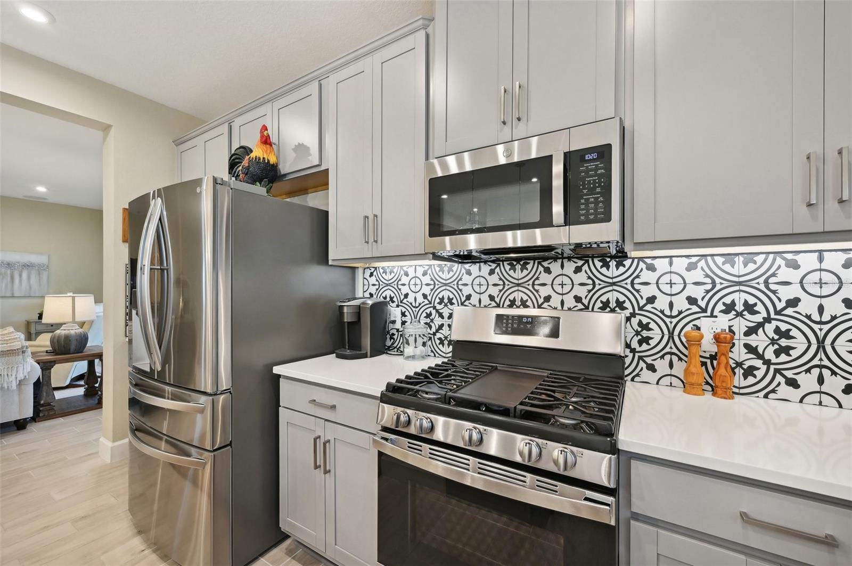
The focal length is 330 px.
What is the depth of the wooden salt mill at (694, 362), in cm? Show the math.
Opposite edges: (694, 329), (693, 395)
Real size ≈ 24.8 cm
Size in the image = √((694 - 693)² + (395 - 329)²) = 66 px
Depth = focal length · real size / size in the image = 330 · 24.8 / 66 = 124.0 cm
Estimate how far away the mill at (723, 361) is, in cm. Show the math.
Opposite edges: (723, 331), (723, 399)
Real size ≈ 24.8 cm
Size in the image = 399 - 331 = 68 px
Depth = focal length · real size / size in the image = 330 · 24.8 / 68 = 120.4 cm
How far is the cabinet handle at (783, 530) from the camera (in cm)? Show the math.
Opposite edges: (739, 516), (838, 542)
Real size ≈ 22.3 cm
Size in the image = √((838 - 739)² + (542 - 516)²) = 102 px
Depth = focal length · real size / size in the image = 330 · 22.3 / 102 = 72.1 cm
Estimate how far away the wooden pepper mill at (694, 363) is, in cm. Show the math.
Opposite edges: (694, 329), (693, 395)
Real size ≈ 24.8 cm
Size in the image = √((694 - 693)² + (395 - 329)²) = 66 px
Depth = focal length · real size / size in the image = 330 · 24.8 / 66 = 124.0 cm
